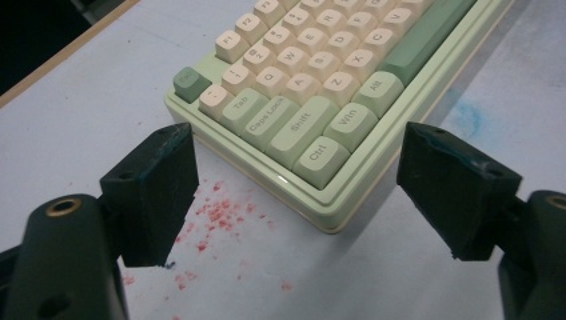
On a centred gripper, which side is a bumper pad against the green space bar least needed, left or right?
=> Left.
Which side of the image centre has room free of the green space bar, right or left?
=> Left.
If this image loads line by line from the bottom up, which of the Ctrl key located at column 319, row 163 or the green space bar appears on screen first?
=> The Ctrl key.
